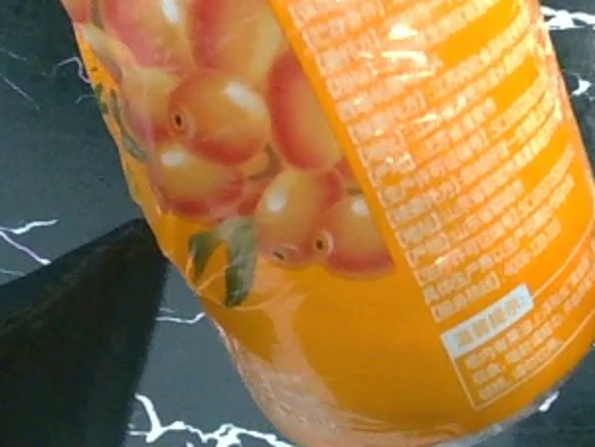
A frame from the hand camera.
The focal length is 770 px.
(1) the depth at the point at (101, 62) (centimeters)?
Solution: 9.1
(2) Along the viewing direction, how far away is the point at (14, 56) (centimeters)?
Solution: 15.1
(3) Please give distance of the point at (297, 182) from the point at (281, 127). (in centimeters)
Solution: 0.7
(4) Camera-wise, the point at (8, 192) or the point at (281, 127), which is closer?
Solution: point at (281, 127)
(5) what is distance of the point at (297, 182) to the camera
(in centimeters)
Solution: 8.6
(6) Looking at this photo, what's the depth of the point at (386, 353) (centimeters)?
Solution: 9.6
(7) Can you tell how far the point at (471, 165) is from the camera (centimeters)?
Solution: 8.7
